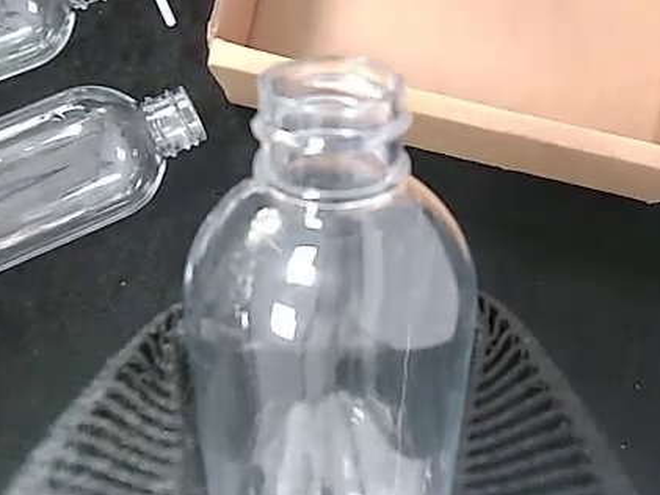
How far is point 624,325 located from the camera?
24.7 cm

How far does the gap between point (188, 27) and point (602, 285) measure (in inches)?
6.66

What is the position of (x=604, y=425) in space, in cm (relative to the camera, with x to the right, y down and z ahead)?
(9.5, 6.1, 24.6)

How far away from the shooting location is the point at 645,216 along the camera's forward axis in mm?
248

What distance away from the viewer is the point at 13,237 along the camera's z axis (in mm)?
218

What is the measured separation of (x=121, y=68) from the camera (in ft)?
0.800

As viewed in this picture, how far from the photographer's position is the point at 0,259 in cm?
22.0

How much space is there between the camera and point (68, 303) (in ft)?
0.792

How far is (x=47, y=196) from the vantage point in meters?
0.218

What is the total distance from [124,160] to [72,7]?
5.7 centimetres

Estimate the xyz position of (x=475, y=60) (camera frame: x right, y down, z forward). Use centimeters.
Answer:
(5.1, -6.5, 24.4)

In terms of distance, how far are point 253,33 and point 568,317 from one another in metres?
0.147

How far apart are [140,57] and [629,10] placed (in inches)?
6.75

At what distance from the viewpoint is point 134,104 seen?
22.4 cm
